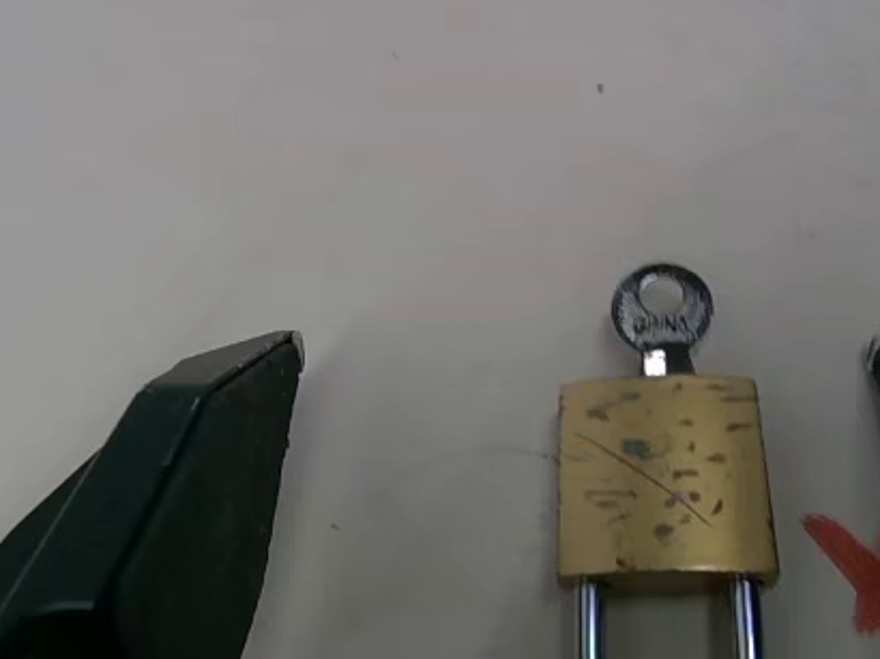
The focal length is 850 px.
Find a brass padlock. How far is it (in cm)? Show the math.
Pixel: (664, 458)
Opposite edges: (560, 531), (769, 505)
Apparent size = sqrt((769 - 560)^2 + (531 - 505)^2) = 211 px
Real size: about 2.2 cm
Depth = focal length * real size / apparent size = 850 * 2.2 / 211 = 8.9 cm
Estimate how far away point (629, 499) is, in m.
0.087
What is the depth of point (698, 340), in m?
0.102
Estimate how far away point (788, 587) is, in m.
0.089
